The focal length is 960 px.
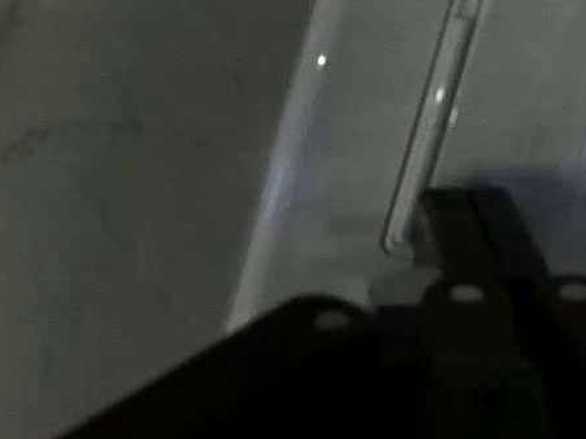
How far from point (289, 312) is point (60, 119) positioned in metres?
0.07

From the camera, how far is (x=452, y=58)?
173 mm

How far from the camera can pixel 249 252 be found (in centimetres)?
17.7

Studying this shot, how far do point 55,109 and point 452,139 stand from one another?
2.82 inches

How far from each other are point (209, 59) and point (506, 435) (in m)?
0.10

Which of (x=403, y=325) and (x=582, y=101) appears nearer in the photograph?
(x=403, y=325)

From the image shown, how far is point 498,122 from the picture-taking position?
0.17 metres

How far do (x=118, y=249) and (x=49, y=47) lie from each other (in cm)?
3.8

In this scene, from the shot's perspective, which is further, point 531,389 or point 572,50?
point 572,50

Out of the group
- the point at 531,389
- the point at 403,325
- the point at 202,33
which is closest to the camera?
the point at 531,389

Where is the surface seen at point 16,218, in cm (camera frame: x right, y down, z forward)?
(-4.9, 0.0, 17.2)

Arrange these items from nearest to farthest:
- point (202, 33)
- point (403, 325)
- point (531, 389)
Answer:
point (531, 389)
point (403, 325)
point (202, 33)

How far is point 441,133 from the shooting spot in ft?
0.57

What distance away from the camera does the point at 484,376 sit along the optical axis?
0.337 feet

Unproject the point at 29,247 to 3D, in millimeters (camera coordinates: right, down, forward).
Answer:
(-47, 5, 173)

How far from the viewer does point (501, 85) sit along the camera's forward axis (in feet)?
0.57

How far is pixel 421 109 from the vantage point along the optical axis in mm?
174

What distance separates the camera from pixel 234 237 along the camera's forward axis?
17.7cm

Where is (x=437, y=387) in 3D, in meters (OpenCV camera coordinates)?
(0.015, 0.017, 0.101)

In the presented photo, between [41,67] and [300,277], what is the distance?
0.06m

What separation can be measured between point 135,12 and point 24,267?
0.05 m

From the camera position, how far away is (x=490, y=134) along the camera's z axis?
0.574 ft

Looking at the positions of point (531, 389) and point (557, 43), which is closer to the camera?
point (531, 389)
